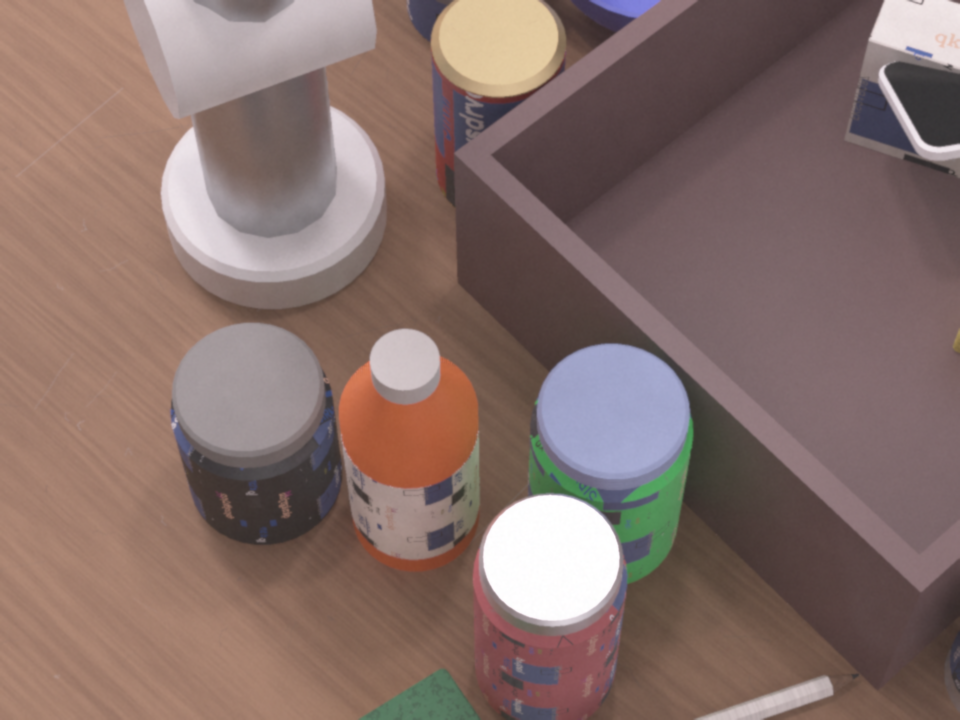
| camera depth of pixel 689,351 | 99.2 centimeters |
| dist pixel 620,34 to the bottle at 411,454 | 24.8 centimeters |
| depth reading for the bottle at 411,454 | 97.0 centimeters |
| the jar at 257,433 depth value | 99.7 centimeters |
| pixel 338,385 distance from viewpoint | 112.1 centimeters |
